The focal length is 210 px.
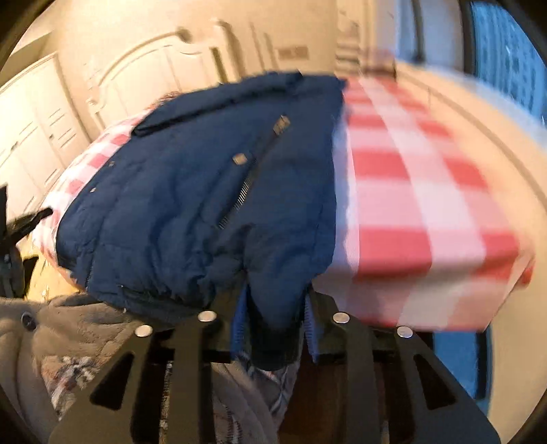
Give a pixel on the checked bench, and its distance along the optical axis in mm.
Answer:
[421, 205], 153 mm

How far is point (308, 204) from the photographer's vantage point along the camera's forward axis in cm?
14.5

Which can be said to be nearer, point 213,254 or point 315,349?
point 315,349

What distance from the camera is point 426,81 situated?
294 millimetres

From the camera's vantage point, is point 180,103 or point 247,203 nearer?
point 247,203

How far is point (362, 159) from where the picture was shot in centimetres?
21.3

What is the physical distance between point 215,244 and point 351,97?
0.410m

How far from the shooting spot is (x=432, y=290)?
13.1 cm

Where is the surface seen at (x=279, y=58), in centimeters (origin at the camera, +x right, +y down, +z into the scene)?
(2.5, -102.1, 98.7)

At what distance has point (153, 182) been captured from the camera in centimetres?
19.0

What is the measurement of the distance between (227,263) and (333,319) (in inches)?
3.25

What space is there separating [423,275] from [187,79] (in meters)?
1.590

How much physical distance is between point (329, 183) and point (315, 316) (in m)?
0.116

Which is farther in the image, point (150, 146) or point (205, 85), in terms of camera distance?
point (205, 85)

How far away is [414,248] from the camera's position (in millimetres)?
130

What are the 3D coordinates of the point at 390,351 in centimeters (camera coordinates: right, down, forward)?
(4.4, 4.8, 6.1)

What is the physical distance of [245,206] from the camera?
0.508 ft

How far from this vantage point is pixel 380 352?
2.46 inches
